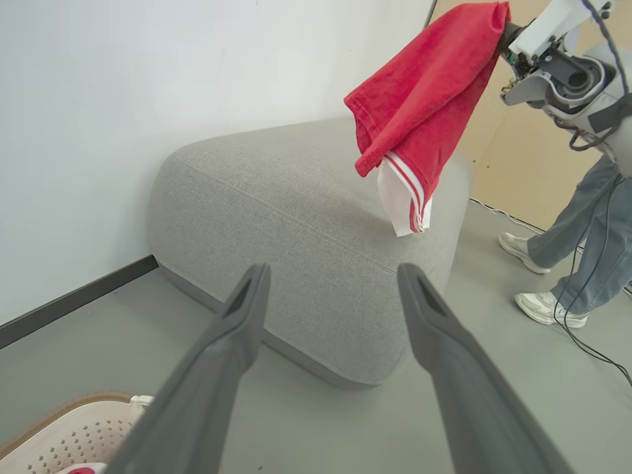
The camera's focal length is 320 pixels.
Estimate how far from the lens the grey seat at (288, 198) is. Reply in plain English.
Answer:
The camera is separated from the grey seat at (288, 198) by 52.7 cm.
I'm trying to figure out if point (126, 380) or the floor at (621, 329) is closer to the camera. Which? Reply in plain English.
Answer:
Looking at point (126, 380) and the floor at (621, 329), the camera sits closer to point (126, 380).
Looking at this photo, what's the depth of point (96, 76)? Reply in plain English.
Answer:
In this image, the depth of point (96, 76) is roughly 47.7 cm.
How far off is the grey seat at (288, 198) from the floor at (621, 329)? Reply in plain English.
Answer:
The 3D distance between the floor at (621, 329) and the grey seat at (288, 198) comes to 128.9 cm.
